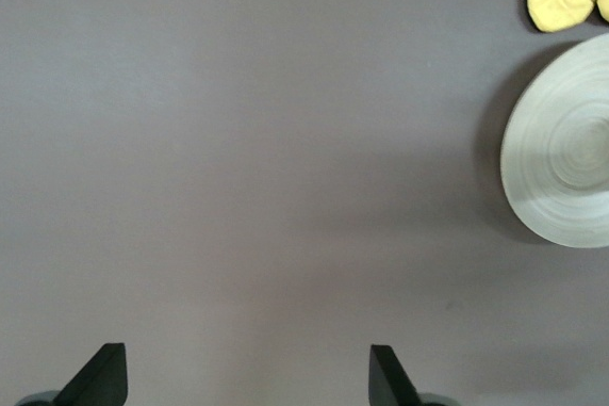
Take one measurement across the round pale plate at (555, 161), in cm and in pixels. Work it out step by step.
Actual size ≈ 26.3 cm
Edge pixels: (555, 59), (555, 242)
Size in pixels = 242 − 59 = 183 px
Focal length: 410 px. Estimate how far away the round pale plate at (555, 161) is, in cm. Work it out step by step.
Distance = focal length × actual size / size in pixels = 410 × 26.3 / 183 = 58.9 cm
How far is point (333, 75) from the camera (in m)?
0.568
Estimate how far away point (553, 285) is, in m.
0.669
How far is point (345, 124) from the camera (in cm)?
58.5
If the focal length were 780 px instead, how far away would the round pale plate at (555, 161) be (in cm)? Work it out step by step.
Distance = focal length × actual size / size in pixels = 780 × 26.3 / 183 = 112.1 cm
